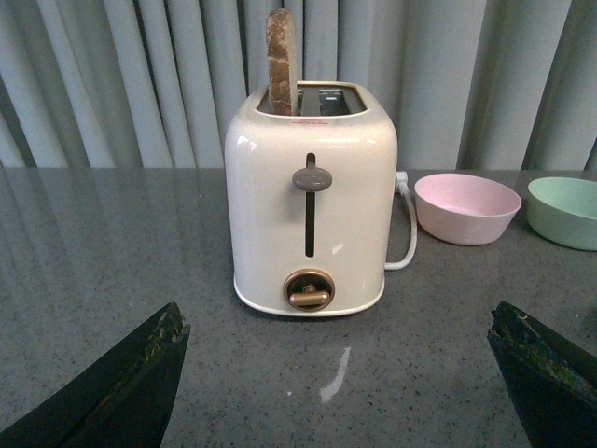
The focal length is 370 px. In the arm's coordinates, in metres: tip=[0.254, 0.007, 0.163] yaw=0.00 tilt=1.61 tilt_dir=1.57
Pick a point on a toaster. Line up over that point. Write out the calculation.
Toaster: pixel (312, 173)
Spot straight below the gripper: below the picture
Offset right in the picture ≈ 0.000 m
Offset up in the picture ≈ 0.130 m
Picture right, in the arm's axes = (cos(yaw), sin(yaw)) = (cos(0.00), sin(0.00)) = (1.000, 0.000)
Picture up, in the arm's axes = (-sin(yaw), cos(yaw)) = (0.000, 1.000)
Move = offset right × picture right + offset up × picture up = 0.000 × (1.000, 0.000) + 0.130 × (0.000, 1.000) = (0.000, 0.130) m
Target = tip + move = (0.254, 0.007) + (0.000, 0.130) = (0.254, 0.137) m
Length of the move = √(0.000² + 0.130²) = 0.130 m
Lined up to begin with (within 0.02 m)? 0.130 ≥ 0.02, so no
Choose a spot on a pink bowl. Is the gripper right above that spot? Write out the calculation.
Pink bowl: pixel (446, 217)
Spot straight below the gripper: below the picture
Offset right in the picture ≈ 0.154 m
Offset up in the picture ≈ 0.280 m
Picture right, in the arm's axes = (cos(yaw), sin(yaw)) = (cos(0.00), sin(0.00)) = (1.000, 0.000)
Picture up, in the arm's axes = (-sin(yaw), cos(yaw)) = (0.000, 1.000)
Move = offset right × picture right + offset up × picture up = 0.154 × (1.000, 0.000) + 0.280 × (0.000, 1.000) = (0.154, 0.280) m
Target = tip + move = (0.254, 0.007) + (0.154, 0.280) = (0.408, 0.287) m
Length of the move = √(0.154² + 0.280²) = 0.320 m
Lined up (within 0.02 m)? 0.320 ≥ 0.02, so no
